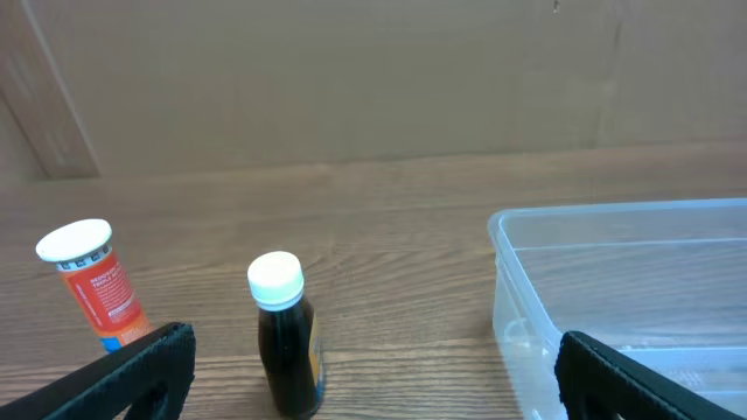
how far ahead along the gripper direction is the brown bottle -> Roughly 89 mm.
Should the end effector go left or right so it's aligned with the container @ (621, 272)? -> I'd say right.
The brown bottle: left or right of the hand? -> For the brown bottle, it's left.
What's the forward offset of the container @ (621, 272) from the fingertips along the tool axis? -> The container @ (621, 272): 172 mm.
